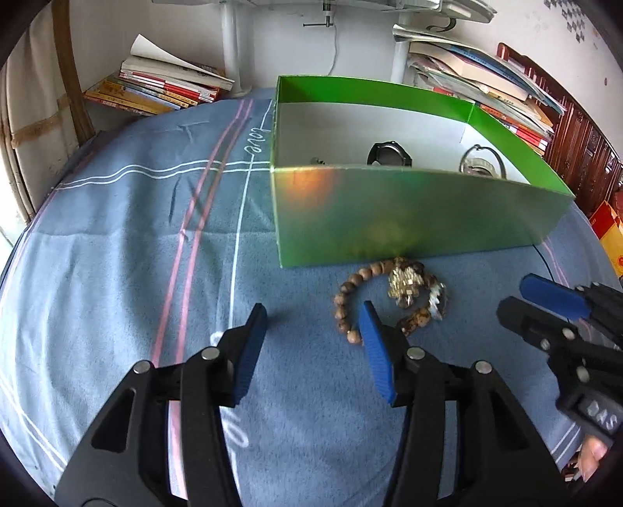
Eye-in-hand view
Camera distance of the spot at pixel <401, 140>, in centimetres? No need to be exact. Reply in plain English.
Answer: Seen from the camera, the spot at pixel <401, 140> lies at a depth of 27 cm.
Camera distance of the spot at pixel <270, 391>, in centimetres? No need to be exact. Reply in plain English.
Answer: Seen from the camera, the spot at pixel <270, 391> lies at a depth of 11 cm.
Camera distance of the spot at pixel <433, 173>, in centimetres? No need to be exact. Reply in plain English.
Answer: Seen from the camera, the spot at pixel <433, 173> lies at a depth of 10 cm.
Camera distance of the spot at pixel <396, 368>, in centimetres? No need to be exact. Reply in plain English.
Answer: Seen from the camera, the spot at pixel <396, 368> lies at a depth of 7 cm.
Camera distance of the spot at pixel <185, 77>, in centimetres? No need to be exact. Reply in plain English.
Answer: Seen from the camera, the spot at pixel <185, 77> lies at a depth of 30 cm.
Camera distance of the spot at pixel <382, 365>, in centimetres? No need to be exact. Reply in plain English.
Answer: Seen from the camera, the spot at pixel <382, 365> lies at a depth of 8 cm.
